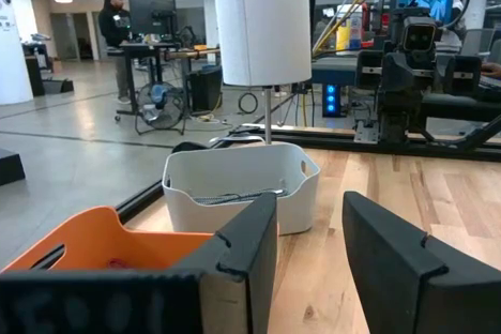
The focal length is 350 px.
How far are the tips of the gripper jaws from the small white bin at pixel 212,172 (cm)? No need to be exact. Just the number.
43
